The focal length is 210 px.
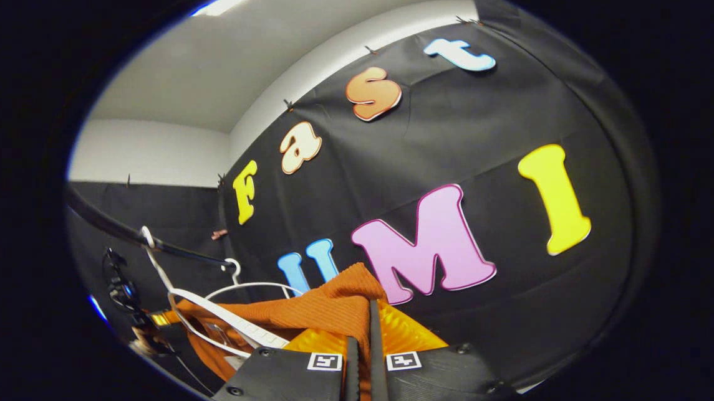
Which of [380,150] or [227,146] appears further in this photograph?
[227,146]

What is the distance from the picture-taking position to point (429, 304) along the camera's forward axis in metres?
0.433

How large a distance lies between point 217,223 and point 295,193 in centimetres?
75.6

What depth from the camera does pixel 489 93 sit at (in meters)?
0.403

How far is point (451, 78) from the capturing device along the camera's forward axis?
18.40 inches

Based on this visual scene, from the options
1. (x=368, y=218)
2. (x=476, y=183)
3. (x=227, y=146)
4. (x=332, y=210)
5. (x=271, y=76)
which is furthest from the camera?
(x=227, y=146)

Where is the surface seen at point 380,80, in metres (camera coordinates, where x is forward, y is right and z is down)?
(0.607, 0.081, -0.505)

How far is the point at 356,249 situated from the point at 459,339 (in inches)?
17.63

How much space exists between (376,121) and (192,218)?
1.225m

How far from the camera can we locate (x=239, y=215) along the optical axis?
3.171 ft

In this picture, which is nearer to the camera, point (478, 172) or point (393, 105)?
point (478, 172)

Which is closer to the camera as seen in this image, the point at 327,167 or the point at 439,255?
the point at 439,255

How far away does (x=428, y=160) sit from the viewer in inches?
19.34

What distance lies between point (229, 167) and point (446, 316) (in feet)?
7.651

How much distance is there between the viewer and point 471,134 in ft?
1.418

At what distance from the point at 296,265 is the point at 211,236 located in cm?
71.7

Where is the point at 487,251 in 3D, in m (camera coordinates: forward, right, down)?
(0.375, 0.302, 0.132)

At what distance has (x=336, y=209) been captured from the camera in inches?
24.82

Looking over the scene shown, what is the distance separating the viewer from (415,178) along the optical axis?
503 millimetres

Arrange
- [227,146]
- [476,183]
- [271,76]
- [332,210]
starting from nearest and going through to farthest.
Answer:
[476,183]
[332,210]
[271,76]
[227,146]

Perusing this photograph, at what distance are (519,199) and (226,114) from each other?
274.6cm

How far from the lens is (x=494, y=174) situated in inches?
15.30

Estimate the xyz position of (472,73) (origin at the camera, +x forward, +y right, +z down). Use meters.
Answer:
(0.427, 0.362, -0.469)
